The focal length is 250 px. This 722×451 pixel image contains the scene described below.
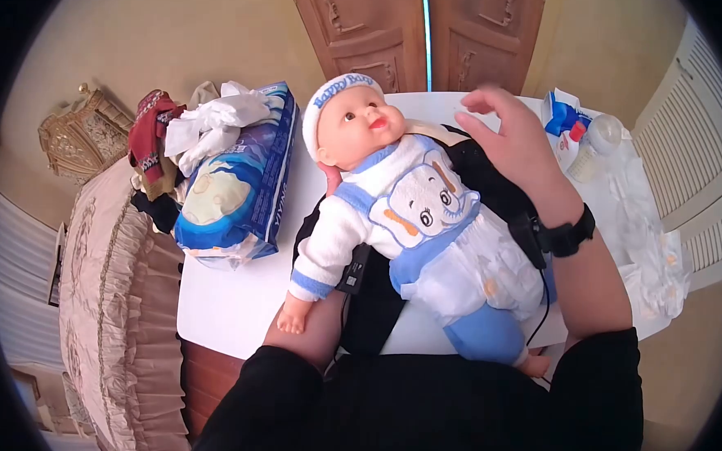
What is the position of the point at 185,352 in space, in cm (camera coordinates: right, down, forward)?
(-111.1, 78.4, 114.6)

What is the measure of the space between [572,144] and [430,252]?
0.340 metres

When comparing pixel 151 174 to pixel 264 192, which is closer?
pixel 264 192

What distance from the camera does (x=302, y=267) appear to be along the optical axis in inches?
11.21

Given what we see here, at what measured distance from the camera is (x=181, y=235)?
0.318 metres

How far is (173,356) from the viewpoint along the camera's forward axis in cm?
106.2

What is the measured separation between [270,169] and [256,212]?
0.277 feet

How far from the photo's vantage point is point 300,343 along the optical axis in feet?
0.960

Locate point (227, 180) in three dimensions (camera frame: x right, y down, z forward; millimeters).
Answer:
(-209, -71, 349)

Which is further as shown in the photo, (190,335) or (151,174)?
(151,174)

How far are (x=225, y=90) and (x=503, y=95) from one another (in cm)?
53.4

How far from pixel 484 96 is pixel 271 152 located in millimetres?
354

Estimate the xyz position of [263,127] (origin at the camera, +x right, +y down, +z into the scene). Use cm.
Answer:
(-18.6, -18.6, 42.6)

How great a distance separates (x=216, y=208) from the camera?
1.079ft

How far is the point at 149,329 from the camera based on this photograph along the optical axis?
3.114 ft

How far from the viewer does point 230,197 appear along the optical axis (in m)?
0.342

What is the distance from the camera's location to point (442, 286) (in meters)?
0.290

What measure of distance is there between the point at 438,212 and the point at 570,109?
43.5 cm

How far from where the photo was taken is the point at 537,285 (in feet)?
0.872

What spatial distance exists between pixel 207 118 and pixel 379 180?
0.319m
